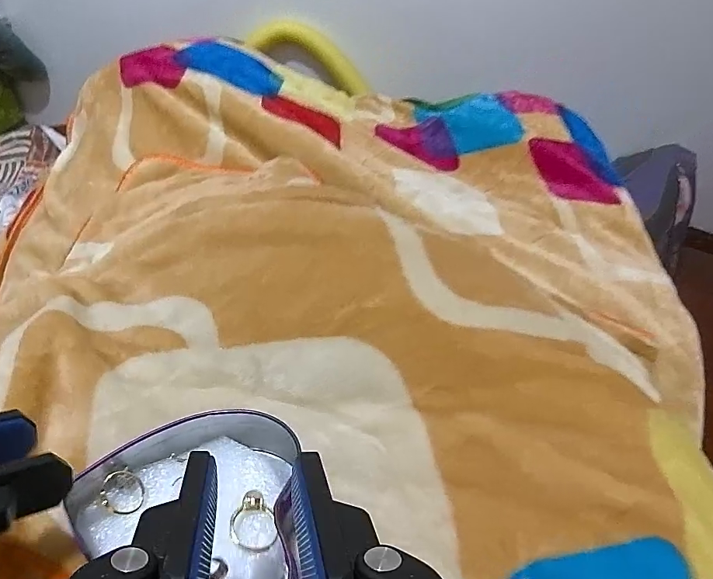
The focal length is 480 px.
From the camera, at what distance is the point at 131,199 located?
0.439 metres

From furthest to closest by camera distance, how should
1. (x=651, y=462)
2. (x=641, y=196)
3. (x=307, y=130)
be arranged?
(x=641, y=196) > (x=307, y=130) > (x=651, y=462)

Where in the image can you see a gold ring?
[251, 521]

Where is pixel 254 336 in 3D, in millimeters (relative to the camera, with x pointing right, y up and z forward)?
(-55, -25, 253)

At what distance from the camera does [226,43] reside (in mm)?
646

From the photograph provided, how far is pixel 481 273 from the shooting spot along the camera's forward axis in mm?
302

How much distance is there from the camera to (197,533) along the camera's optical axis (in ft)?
0.253

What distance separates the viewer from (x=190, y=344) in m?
0.251

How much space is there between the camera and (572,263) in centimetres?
46.6

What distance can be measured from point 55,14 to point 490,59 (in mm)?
1366

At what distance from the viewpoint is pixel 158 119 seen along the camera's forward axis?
19.98 inches

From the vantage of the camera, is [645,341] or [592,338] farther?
[645,341]

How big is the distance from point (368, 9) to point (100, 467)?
52.60 inches

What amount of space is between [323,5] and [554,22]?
0.643 metres

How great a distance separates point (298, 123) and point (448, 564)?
0.484 metres

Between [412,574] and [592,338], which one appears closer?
[412,574]

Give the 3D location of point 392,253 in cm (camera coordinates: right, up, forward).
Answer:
(2.2, 2.2, 29.5)

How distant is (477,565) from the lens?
0.170m
